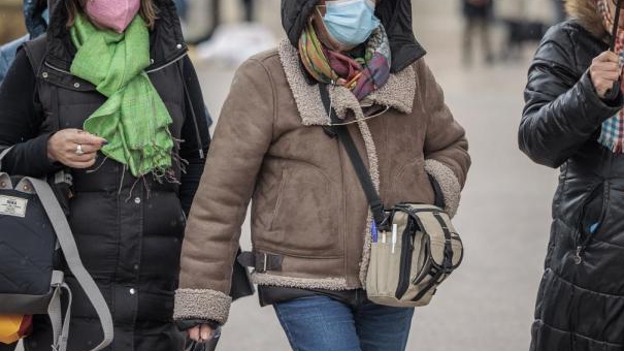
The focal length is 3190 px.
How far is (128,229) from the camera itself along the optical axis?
320 inches

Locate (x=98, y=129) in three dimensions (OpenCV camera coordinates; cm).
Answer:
(-54, -12, 809)

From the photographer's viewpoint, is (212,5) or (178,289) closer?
(178,289)

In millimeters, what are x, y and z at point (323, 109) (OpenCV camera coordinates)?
(27, -158, 7674)

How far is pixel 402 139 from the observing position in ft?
25.9

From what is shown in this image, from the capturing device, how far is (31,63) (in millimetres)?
8190

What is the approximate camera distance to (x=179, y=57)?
8457 millimetres

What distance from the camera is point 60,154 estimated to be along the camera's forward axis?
313 inches

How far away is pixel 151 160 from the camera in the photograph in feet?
26.7

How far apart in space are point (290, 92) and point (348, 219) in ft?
1.13

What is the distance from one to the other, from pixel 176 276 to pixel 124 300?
206 millimetres

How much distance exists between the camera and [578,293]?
25.9ft

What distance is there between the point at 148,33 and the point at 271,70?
27.6 inches

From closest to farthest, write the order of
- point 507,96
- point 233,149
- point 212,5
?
point 233,149 → point 507,96 → point 212,5

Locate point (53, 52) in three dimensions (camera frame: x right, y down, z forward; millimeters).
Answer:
(-663, -316, 8180)

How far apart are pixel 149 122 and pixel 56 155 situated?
0.29 m

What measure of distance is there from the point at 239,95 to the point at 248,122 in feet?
0.30

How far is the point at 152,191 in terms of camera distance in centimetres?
824

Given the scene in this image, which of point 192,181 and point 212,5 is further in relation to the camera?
point 212,5

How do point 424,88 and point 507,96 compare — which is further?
point 507,96

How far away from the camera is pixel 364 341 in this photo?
790cm

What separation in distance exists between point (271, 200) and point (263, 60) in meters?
0.35

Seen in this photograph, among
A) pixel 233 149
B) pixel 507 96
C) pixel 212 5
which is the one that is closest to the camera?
pixel 233 149
